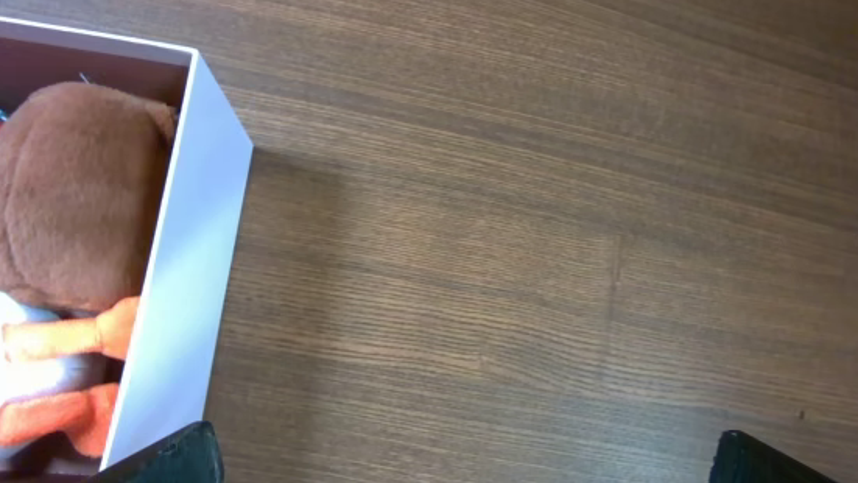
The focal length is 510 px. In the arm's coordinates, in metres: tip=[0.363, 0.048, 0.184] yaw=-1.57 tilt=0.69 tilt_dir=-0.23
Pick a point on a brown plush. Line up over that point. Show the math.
Brown plush: at (77, 162)
Spot straight below the gripper: (411, 408)
Offset right in the picture ≈ -0.143 m
Offset up in the picture ≈ 0.097 m
Picture right, in the arm's axes = (cos(yaw), sin(yaw)) = (cos(-1.57), sin(-1.57)) = (0.001, -1.000)
Picture up, in the arm's axes = (-sin(yaw), cos(yaw)) = (1.000, 0.001)
Move = offset right × picture right + offset up × picture up = -0.143 × (0.001, -1.000) + 0.097 × (1.000, 0.001) = (0.097, 0.143) m
Target = tip + move = (0.363, 0.048) + (0.097, 0.143) = (0.460, 0.191) m
Length of the move = √(0.097² + 0.143²) = 0.173 m
Already lined up (within 0.02 m)? 0.173 ≥ 0.02, so no
